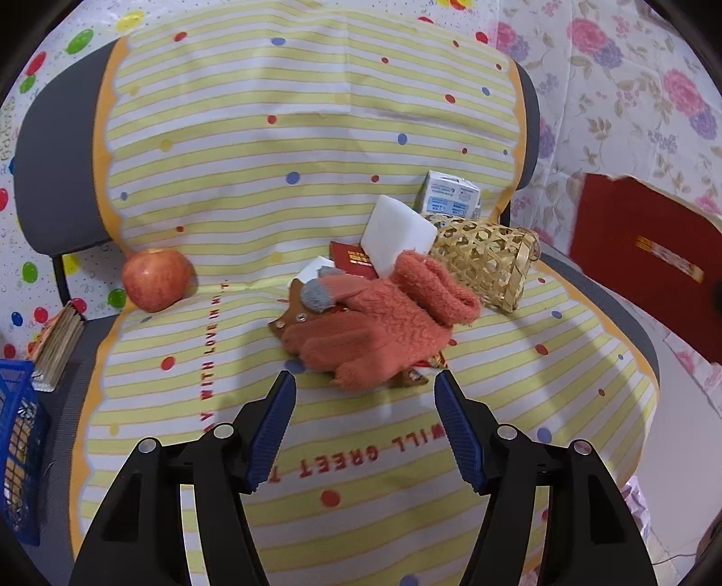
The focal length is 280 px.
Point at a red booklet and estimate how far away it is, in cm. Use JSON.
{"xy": [352, 259], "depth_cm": 30.1}
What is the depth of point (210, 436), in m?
0.069
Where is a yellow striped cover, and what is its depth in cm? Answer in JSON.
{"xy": [316, 135], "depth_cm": 24.3}
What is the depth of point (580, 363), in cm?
21.0
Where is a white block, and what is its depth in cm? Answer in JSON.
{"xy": [397, 235], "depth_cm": 26.0}
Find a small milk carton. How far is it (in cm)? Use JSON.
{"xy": [449, 194], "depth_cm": 30.6}
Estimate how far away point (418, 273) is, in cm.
19.0
